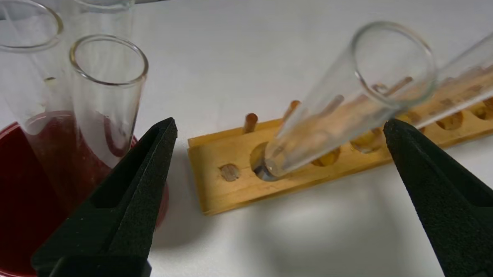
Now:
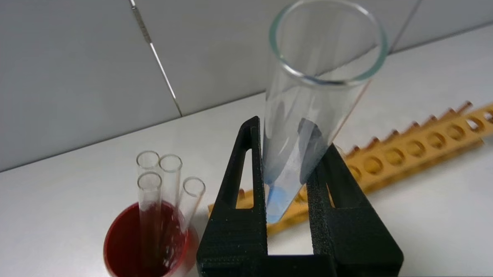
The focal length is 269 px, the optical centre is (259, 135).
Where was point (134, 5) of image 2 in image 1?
out of view
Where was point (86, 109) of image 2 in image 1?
out of view
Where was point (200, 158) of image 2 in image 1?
[178, 67]
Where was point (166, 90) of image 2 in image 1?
out of view
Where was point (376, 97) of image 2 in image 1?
[440, 18]
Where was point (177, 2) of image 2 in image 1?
out of view
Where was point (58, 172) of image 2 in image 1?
out of view
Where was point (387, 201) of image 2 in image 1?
hidden
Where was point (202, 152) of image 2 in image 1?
[182, 57]
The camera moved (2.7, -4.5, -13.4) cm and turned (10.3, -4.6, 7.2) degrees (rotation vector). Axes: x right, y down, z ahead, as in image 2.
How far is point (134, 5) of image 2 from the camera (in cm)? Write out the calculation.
Match in image 1: out of view, so can't triangulate
Depth by eye ≈ 26.8 cm
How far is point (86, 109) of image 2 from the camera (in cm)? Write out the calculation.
Match in image 1: out of view, so can't triangulate
Depth by eye ≈ 35.4 cm
